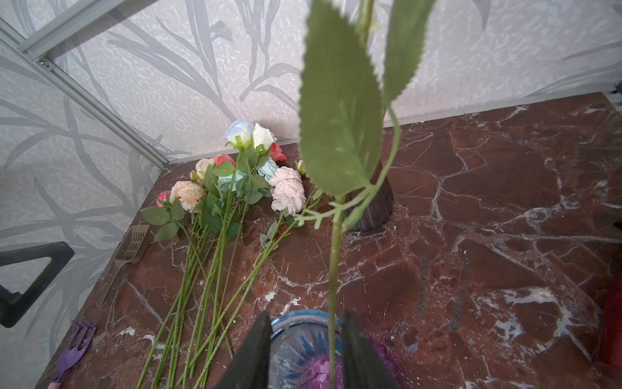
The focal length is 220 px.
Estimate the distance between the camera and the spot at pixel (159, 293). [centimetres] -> The camera is 50.1 cm from the spot at pixel (159, 293).
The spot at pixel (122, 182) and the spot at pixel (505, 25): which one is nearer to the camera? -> The spot at pixel (505, 25), by the look of it.
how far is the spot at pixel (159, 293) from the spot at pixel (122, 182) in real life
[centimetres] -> I get 43.2 cm.
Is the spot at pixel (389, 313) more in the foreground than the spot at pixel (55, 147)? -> Yes.
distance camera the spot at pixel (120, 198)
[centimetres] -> 72.0 cm.
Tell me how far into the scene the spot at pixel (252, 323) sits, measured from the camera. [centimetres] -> 39.0 cm.
